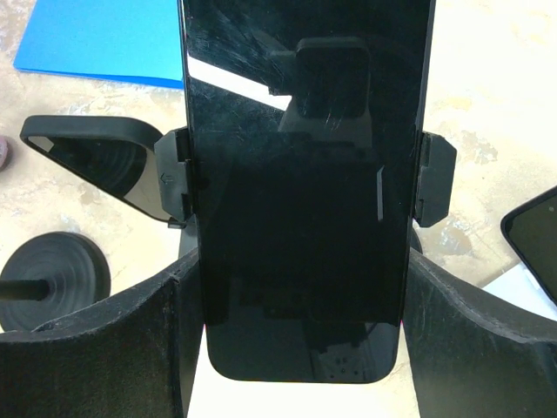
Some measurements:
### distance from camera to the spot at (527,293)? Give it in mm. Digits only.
276

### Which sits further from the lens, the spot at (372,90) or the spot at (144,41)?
spot at (144,41)

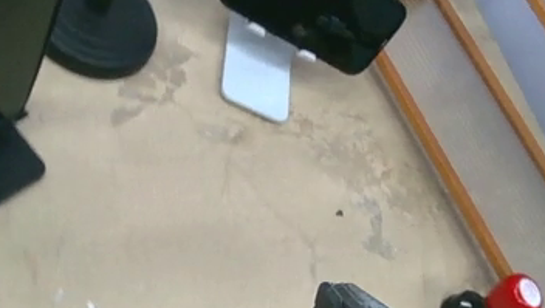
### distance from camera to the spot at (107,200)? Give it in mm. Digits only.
446

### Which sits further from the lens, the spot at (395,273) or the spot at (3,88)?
spot at (395,273)

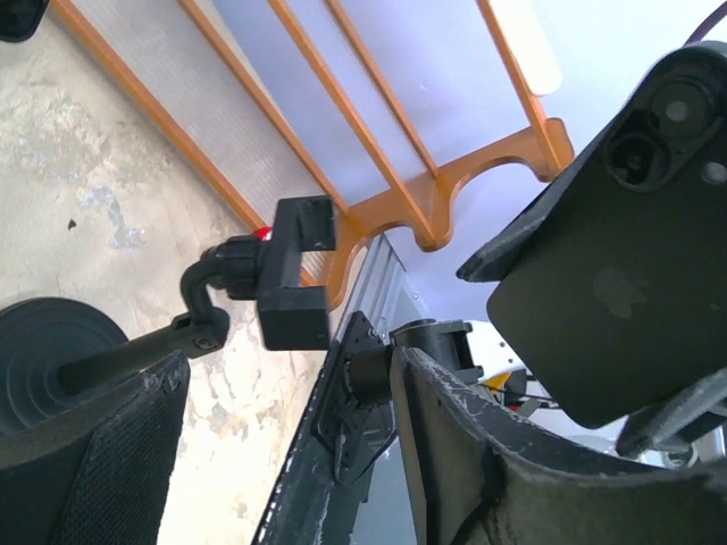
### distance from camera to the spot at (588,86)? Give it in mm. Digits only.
632

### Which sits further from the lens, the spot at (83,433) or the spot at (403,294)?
spot at (403,294)

